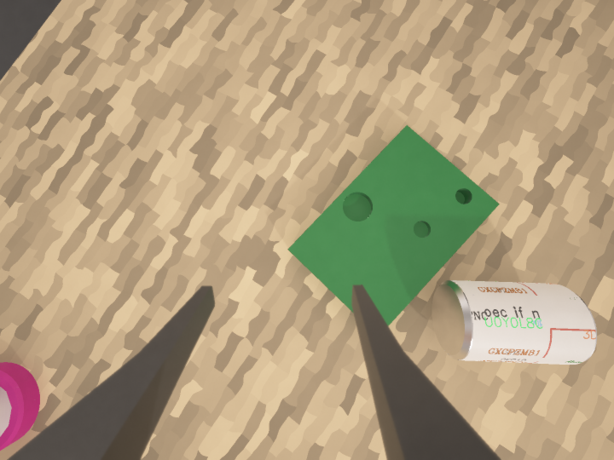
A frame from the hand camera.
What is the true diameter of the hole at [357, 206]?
3.3 centimeters
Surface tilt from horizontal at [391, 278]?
0°
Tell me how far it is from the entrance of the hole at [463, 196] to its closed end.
1.5 centimeters
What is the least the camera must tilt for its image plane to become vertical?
84°
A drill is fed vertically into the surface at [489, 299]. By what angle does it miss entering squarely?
39°
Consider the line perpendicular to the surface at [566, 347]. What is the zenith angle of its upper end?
23°
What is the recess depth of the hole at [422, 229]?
0.7 centimeters
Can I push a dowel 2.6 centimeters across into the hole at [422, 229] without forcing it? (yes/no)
No
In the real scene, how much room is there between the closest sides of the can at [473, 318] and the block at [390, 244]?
1.0 centimeters
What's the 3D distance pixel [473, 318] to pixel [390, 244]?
9.9 centimeters
